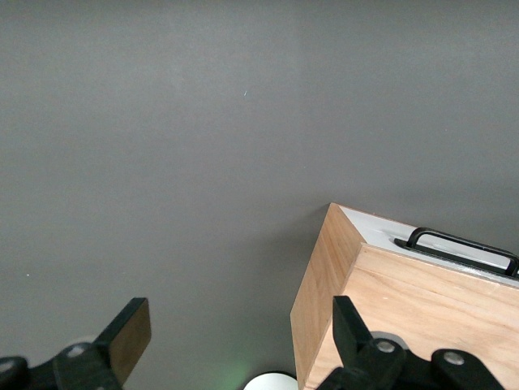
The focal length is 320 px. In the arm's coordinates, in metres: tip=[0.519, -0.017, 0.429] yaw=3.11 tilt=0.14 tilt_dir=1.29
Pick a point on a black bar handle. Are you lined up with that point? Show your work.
Black bar handle: pixel (418, 231)
Spot straight below the gripper: (264, 180)
Error right in the picture ≈ 0.222 m
Error up in the picture ≈ -0.051 m
Picture right, in the arm's axes = (cos(yaw), sin(yaw)) = (cos(3.11), sin(3.11)) = (-1.000, 0.032)
Picture up, in the arm's axes = (-sin(yaw), cos(yaw)) = (-0.032, -1.000)
Move = error right * picture right + error up * picture up = 0.222 * (-1.000, 0.032) + (-0.051) * (-0.032, -1.000) = (-0.220, 0.058) m
Target = tip + move = (0.519, -0.017) + (-0.220, 0.058) = (0.299, 0.041) m
Distance to move = sqrt((-0.220)^2 + 0.058^2) = 0.228 m
Lined up (within 0.02 m)? 0.228 >= 0.02, so no
